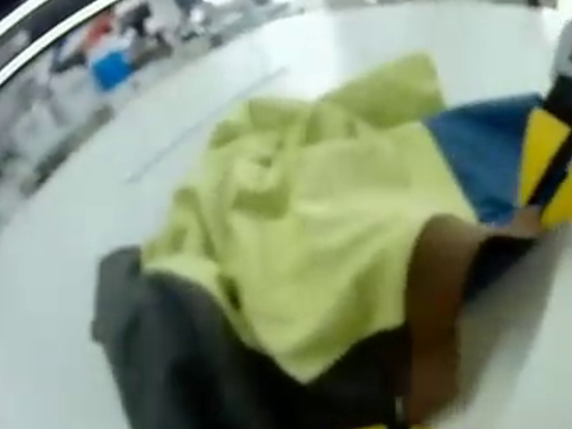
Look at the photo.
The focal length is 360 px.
Please tell me the depth of pixel x=566, y=372 as seen from the camera. Reply in plain English.
The photo places pixel x=566, y=372 at a depth of 0.093 metres.
How far into the scene is pixel x=519, y=423, counting from the camera? Reply in plain English.
As far as I can tell, pixel x=519, y=423 is 0.090 metres from the camera.
Which of pixel x=103, y=279 and pixel x=519, y=304 is the camera farther from? Reply in plain English.
Comparing pixel x=519, y=304 and pixel x=103, y=279, the more distant object is pixel x=103, y=279.
How far off is pixel x=369, y=41 from whoever took this picture? Reply in plain English.
Pixel x=369, y=41 has a depth from the camera of 0.510 metres.
What depth does the camera see pixel x=343, y=250 at? Reply in plain English.
The depth of pixel x=343, y=250 is 0.123 metres.
